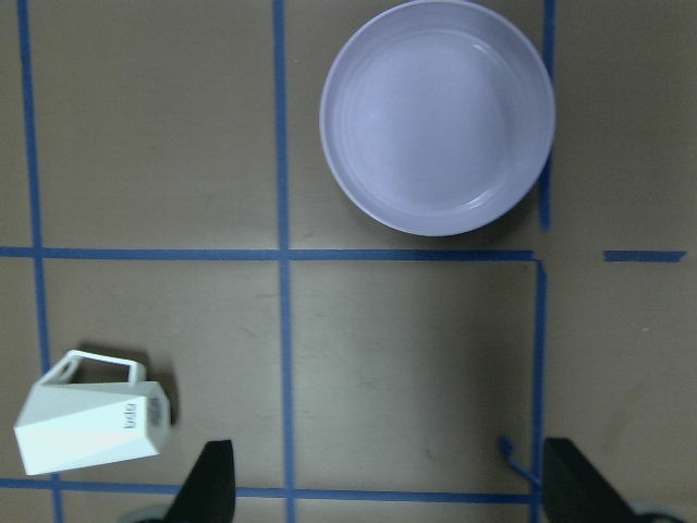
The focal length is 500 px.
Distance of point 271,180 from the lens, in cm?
47.1 cm
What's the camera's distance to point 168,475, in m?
0.511 m
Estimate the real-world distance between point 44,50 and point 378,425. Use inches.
18.7 in
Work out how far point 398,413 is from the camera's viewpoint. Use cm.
49.2 cm
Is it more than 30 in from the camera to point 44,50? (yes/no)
no
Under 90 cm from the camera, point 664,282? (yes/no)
yes
